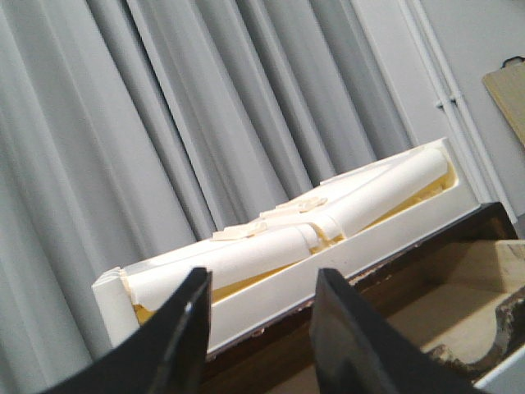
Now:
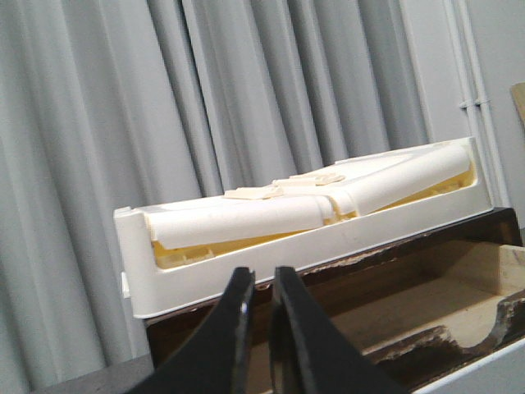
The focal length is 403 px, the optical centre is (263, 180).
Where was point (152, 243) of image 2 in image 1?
[134, 307]
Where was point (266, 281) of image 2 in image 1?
[260, 324]
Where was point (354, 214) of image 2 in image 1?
[341, 237]
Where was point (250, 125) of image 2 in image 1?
[233, 159]
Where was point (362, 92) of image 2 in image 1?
[338, 107]
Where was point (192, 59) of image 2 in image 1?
[165, 105]
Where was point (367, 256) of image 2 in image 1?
[360, 279]
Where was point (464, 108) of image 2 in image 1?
[441, 106]
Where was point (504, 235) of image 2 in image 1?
[497, 230]
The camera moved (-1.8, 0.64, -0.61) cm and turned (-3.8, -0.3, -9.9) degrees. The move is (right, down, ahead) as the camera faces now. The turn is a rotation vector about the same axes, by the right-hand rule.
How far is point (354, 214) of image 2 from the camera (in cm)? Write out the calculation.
In image 1: (341, 237)
Lens distortion: small
Without the rotation = (341, 237) rotated by (3.8, 0.3, 9.9) degrees = (334, 223)
Disparity in x = 334 - 354 = -20 px
Pixels from centre = 334 - 263 = 71 px
Depth = (focal length * move right - pixels from centre * move ahead) / disparity = (403 * (-1.8) - 71 * (-0.61)) / (-20) = (-725.4 - (-43.31)) / (-20) = -682.09 / (-20) = 34.1 cm
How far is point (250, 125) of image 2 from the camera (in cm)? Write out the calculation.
In image 1: (233, 159)
Lens distortion: small
Without the rotation = (233, 159) rotated by (3.8, 0.3, 9.9) degrees = (241, 128)
Disparity in x = 241 - 250 = -9 px, too small to triangulate
Depth ≈ 88.7 cm
